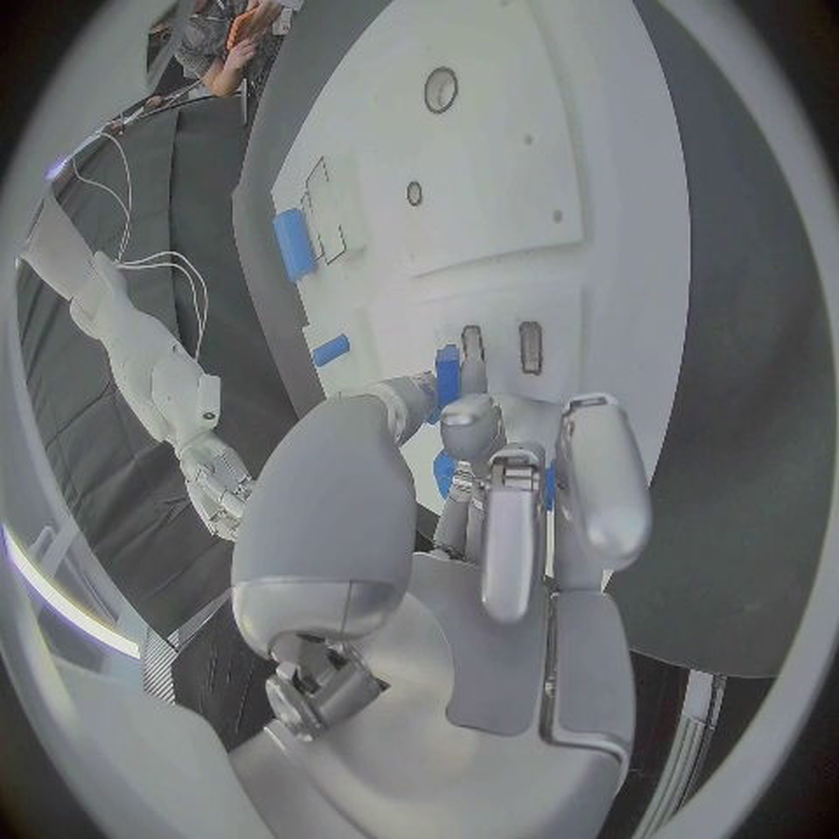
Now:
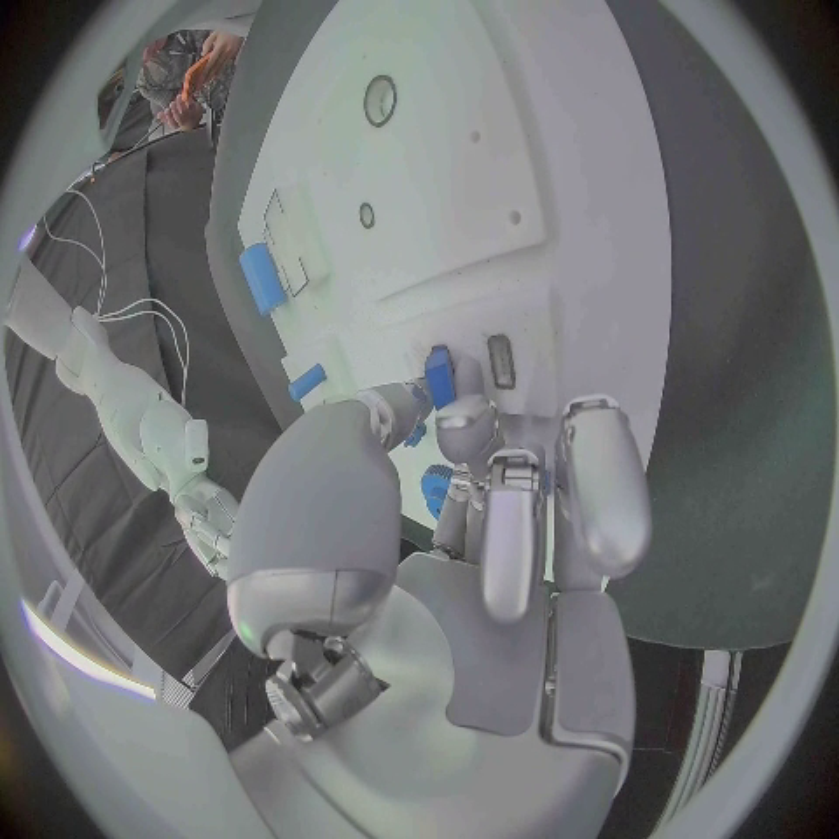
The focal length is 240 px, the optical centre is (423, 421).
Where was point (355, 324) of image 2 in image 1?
[387, 298]
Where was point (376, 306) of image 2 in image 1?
[411, 283]
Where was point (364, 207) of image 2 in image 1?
[413, 185]
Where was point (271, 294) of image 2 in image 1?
[301, 261]
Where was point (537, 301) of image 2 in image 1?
[569, 295]
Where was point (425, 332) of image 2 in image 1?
[458, 313]
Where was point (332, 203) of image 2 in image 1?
[379, 178]
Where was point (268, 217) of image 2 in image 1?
[310, 184]
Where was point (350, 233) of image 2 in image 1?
[395, 209]
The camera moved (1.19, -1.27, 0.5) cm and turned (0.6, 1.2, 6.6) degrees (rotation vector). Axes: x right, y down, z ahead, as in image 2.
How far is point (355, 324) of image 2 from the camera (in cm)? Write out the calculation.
In image 1: (387, 298)
Lens distortion: too large to triangulate
Depth by eye ≈ 18.3 cm
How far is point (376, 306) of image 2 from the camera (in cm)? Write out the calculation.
In image 1: (411, 283)
Lens distortion: too large to triangulate
Depth by eye ≈ 15.9 cm
